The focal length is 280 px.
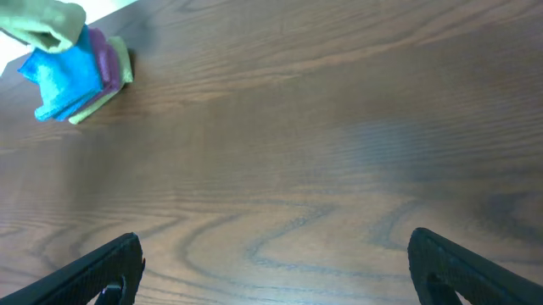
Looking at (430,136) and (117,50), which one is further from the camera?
(117,50)

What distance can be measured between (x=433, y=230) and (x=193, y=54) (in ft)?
1.435

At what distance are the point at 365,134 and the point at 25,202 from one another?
62.6 cm

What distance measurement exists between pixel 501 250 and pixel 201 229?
298 millimetres

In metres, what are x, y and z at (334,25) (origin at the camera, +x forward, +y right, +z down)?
(0.374, 0.090, -0.172)

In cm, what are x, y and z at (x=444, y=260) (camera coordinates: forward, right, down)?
(7.4, 4.7, 3.0)

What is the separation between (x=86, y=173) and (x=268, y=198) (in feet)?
1.181

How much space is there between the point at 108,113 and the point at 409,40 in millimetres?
517

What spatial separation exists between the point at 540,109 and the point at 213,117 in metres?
0.361

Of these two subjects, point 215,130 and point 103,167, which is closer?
point 215,130

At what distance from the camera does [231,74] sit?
423 mm

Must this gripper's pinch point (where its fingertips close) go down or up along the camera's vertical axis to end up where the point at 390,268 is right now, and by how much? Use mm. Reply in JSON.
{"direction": "down", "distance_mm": 70}

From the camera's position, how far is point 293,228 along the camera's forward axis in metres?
0.294

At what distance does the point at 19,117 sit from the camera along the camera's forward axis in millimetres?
678

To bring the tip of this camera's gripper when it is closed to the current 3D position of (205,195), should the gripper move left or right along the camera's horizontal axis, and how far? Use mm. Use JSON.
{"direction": "left", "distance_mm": 82}

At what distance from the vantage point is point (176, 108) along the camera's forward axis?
1.467 feet

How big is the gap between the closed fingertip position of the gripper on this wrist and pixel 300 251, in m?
0.203

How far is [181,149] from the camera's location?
0.407 m

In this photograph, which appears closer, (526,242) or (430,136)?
(526,242)

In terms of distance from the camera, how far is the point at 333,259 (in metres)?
0.267

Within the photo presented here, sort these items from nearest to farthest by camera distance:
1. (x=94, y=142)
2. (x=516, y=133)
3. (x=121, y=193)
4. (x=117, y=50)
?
1. (x=516, y=133)
2. (x=121, y=193)
3. (x=94, y=142)
4. (x=117, y=50)

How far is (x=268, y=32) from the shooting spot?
42.3 cm

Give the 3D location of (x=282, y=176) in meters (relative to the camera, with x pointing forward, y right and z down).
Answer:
(0.323, 0.015, 0.030)

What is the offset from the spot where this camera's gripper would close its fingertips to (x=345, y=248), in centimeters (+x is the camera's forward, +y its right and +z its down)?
(17.1, 7.5, 6.0)

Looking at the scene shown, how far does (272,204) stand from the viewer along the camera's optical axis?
1.033ft

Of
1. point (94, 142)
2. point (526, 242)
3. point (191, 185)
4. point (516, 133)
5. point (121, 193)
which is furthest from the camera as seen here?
point (94, 142)

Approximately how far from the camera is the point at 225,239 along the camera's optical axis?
0.323 metres
